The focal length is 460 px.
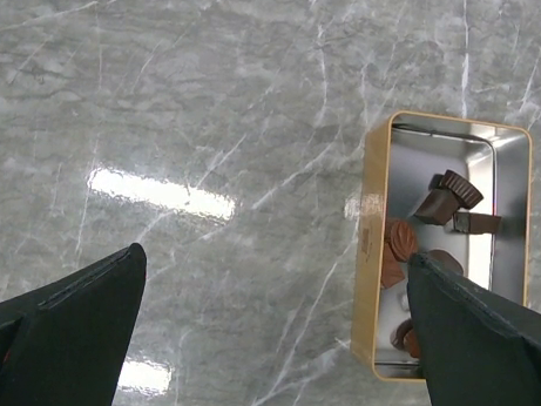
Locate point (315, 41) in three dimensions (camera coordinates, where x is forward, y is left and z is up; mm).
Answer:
(374, -37, 132)

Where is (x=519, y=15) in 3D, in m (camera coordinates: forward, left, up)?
(0.398, -0.223, 0.168)

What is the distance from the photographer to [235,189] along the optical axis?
0.357 meters

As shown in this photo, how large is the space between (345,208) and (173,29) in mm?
194

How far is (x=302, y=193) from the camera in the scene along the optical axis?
362 mm

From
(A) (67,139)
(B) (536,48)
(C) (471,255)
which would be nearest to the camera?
(A) (67,139)

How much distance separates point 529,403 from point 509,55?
400 mm

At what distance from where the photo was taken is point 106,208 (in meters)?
0.345

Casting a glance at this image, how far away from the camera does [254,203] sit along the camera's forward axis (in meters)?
0.357

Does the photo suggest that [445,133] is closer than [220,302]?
No

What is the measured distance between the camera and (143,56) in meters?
0.356

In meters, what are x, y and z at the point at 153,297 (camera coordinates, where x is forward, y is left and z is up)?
(0.343, 0.086, -0.070)

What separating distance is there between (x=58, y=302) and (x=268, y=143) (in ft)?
0.904

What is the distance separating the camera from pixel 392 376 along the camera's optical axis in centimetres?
32.6

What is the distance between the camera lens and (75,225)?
34.1cm

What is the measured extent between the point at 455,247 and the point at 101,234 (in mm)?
278

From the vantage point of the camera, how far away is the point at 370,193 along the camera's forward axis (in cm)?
34.9

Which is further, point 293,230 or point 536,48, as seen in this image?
point 536,48

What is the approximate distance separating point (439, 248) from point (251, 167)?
166mm

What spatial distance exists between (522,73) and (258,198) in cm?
26.0

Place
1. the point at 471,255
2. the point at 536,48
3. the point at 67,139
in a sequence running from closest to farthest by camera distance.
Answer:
the point at 67,139, the point at 471,255, the point at 536,48

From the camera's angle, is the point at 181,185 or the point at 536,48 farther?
the point at 536,48

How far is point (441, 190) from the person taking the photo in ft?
1.160
